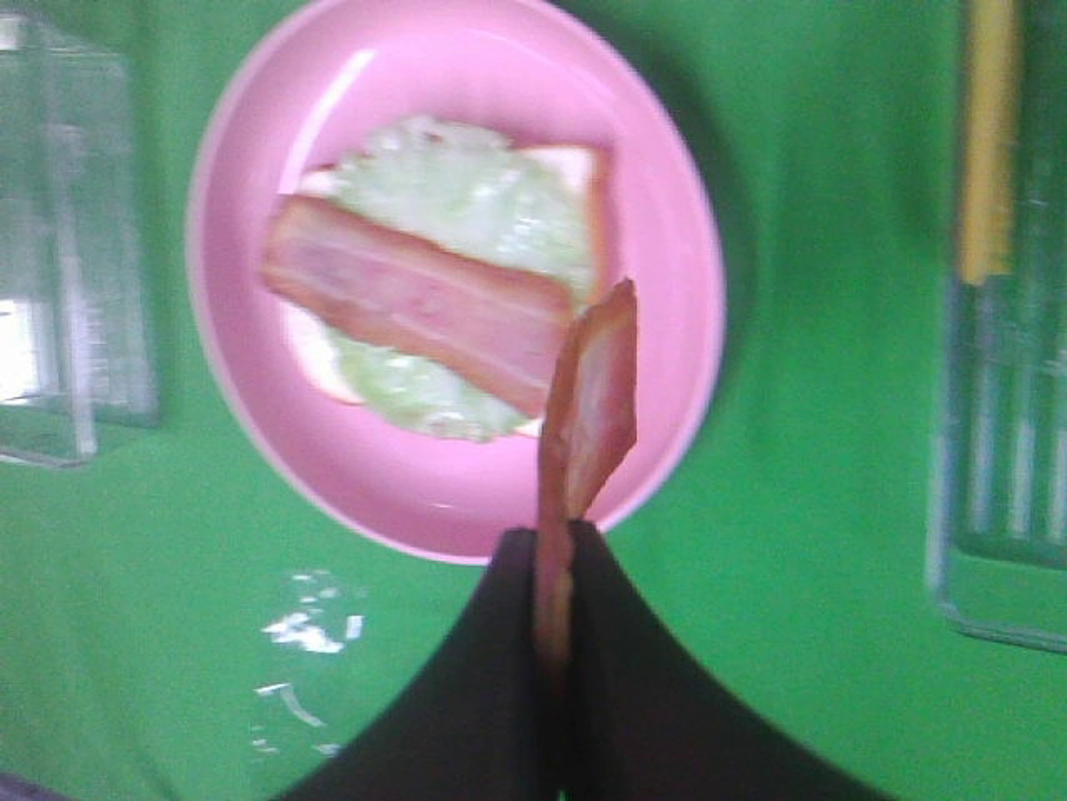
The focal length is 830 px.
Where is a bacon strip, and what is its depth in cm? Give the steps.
Position in the image: (384, 284)
Edge pixels: (395, 345), (438, 248)
Size in pixels = sqrt((438 - 395)^2 + (345 - 248)^2) = 106 px
Actual size ≈ 3.9 cm
Depth = focal length * actual size / size in pixels = 830 * 3.9 / 106 = 30.5 cm
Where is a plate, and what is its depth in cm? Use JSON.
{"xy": [517, 67], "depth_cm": 30.3}
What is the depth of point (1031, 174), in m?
0.258
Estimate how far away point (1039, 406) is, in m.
0.266
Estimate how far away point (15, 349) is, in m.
0.416
